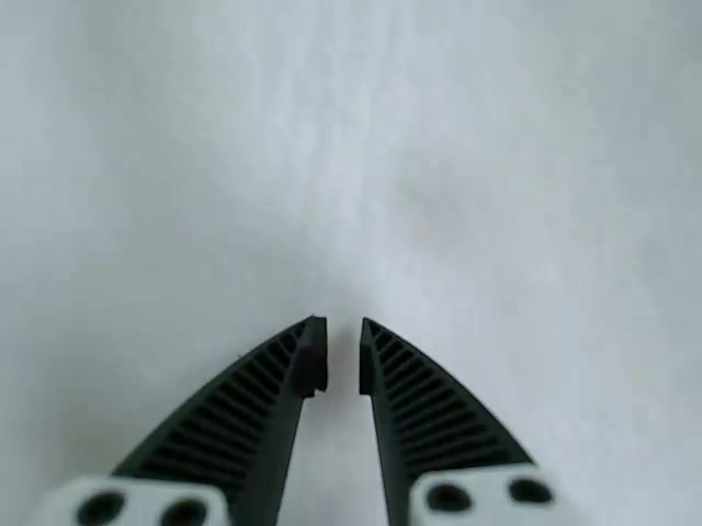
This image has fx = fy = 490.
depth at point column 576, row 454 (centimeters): 13
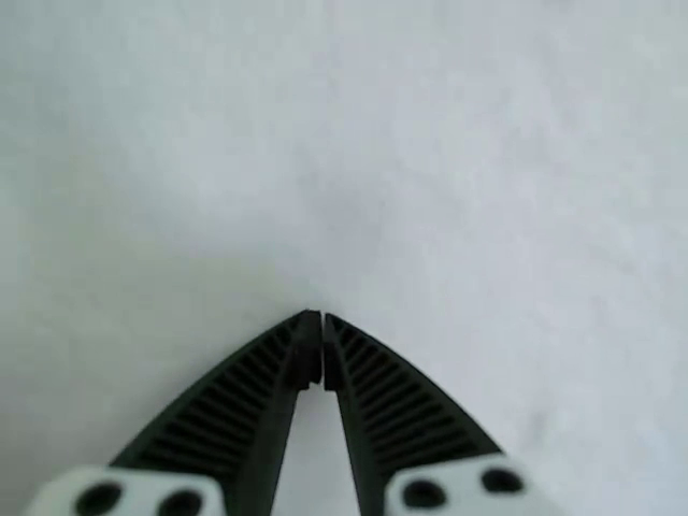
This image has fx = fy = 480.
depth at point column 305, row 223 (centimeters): 14
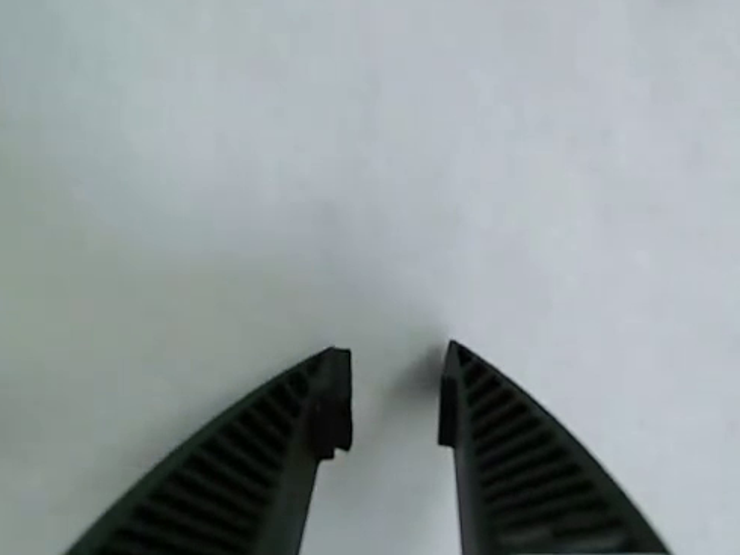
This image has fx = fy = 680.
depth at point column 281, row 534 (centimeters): 10
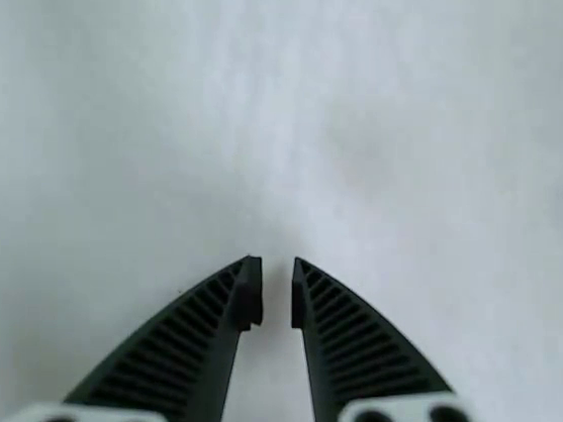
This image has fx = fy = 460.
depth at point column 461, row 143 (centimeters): 12
